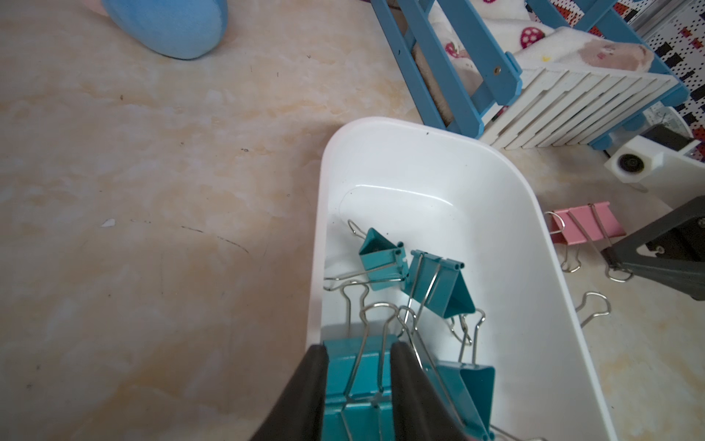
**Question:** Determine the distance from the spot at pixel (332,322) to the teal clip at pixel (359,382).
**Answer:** ~0.038 metres

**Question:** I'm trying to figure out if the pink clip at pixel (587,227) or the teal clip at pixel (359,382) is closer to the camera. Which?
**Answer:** the teal clip

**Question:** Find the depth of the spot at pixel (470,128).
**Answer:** ~0.229 metres

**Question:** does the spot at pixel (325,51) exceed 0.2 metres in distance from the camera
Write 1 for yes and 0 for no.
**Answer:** 1

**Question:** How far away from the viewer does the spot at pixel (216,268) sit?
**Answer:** ~0.167 metres

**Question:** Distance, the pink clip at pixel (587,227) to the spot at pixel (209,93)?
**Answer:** ~0.368 metres

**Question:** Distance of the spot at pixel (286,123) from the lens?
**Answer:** ~0.232 metres

